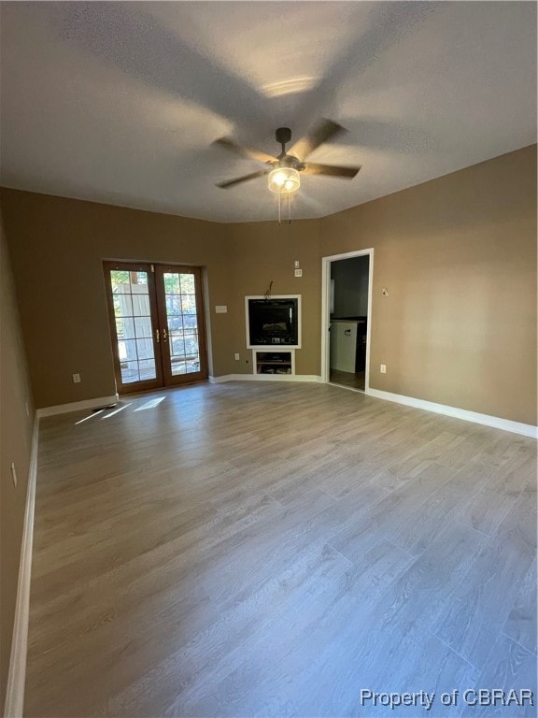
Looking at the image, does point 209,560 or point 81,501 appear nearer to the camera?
point 209,560

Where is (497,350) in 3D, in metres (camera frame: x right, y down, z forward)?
(2.48, -0.10, 3.11)

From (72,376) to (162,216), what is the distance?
8.80 feet

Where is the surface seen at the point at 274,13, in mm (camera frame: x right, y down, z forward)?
(26, -1725, 1434)

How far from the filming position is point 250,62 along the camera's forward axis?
1.70 metres

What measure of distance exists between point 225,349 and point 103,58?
13.1 ft

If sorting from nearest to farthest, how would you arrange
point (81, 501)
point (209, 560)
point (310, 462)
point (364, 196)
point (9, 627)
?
point (9, 627) → point (209, 560) → point (81, 501) → point (310, 462) → point (364, 196)

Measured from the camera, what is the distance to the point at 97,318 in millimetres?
4051

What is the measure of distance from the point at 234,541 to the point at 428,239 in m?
3.80

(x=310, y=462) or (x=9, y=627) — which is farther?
(x=310, y=462)

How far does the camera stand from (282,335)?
17.1 ft

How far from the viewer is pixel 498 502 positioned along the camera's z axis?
202 cm

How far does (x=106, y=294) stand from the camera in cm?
421

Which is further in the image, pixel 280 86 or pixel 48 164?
pixel 48 164

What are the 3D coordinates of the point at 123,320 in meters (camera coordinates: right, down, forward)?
(-2.23, -0.59, 4.40)

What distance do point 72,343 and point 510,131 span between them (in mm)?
5246

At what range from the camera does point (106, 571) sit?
1543 millimetres

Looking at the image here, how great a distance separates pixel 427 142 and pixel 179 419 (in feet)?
12.6

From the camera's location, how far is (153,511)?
6.49ft

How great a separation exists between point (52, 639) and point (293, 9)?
122 inches

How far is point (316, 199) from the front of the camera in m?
3.90

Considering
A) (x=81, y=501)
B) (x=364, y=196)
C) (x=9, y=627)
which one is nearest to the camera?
(x=9, y=627)

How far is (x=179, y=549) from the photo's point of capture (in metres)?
1.68
